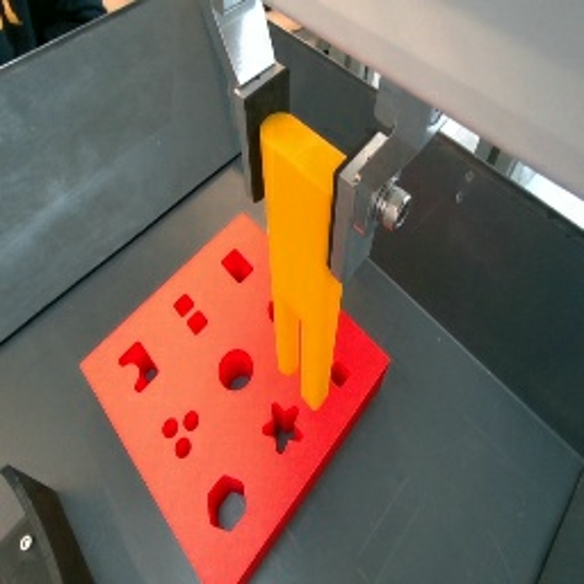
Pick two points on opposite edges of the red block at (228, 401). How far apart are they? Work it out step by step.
True size ~ 23.2 cm
Edges: (137, 310), (311, 484)
Size in the image = sqrt((311 - 137)**2 + (484 - 310)**2) = 246 px
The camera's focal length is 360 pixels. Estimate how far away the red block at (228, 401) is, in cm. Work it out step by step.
Distance from the camera = focal length * true size / size in the image = 360 * 23.2 / 246 = 34.0 cm
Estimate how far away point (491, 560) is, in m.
0.329
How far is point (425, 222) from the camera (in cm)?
40.0
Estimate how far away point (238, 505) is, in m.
0.345
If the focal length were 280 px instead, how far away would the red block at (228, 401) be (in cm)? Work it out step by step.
Distance from the camera = focal length * true size / size in the image = 280 * 23.2 / 246 = 26.4 cm
